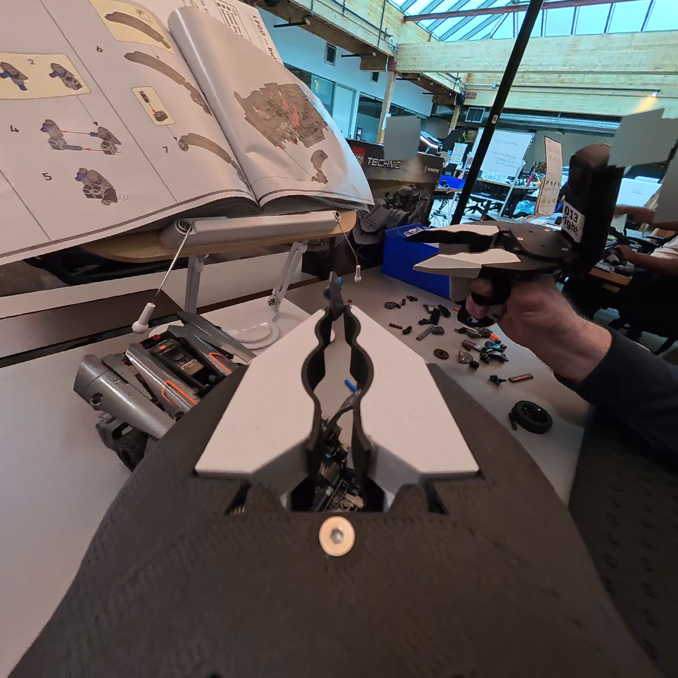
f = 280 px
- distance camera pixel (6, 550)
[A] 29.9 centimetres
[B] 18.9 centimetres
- [B]
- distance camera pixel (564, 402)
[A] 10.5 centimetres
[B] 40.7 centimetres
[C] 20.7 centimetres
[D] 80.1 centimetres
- [B]
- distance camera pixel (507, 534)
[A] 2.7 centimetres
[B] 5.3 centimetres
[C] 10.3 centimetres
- [B]
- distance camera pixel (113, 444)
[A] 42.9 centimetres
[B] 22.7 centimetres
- [B]
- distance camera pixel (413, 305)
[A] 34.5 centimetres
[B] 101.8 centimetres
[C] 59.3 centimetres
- [C]
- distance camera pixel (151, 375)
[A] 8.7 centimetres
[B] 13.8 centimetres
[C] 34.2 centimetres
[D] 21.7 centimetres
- [D]
